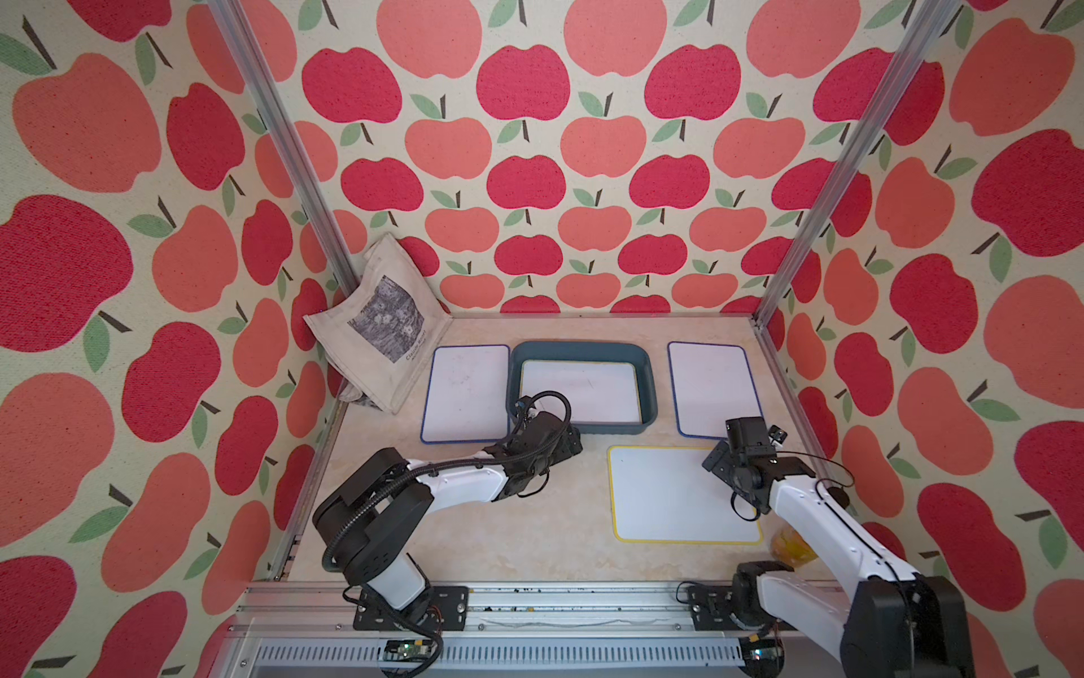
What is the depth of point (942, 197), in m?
0.70
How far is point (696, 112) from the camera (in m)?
0.86
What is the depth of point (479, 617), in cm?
75.0
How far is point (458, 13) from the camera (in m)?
0.74
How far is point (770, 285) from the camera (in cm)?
118.4
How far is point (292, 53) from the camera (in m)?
0.77
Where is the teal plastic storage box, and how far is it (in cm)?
(596, 351), 106.8 cm
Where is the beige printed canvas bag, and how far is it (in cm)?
(377, 342), 104.1 cm
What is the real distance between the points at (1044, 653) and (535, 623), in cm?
71.8
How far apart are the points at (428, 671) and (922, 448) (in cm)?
94.8
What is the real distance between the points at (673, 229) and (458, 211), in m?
0.55
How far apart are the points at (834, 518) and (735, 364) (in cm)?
66.7
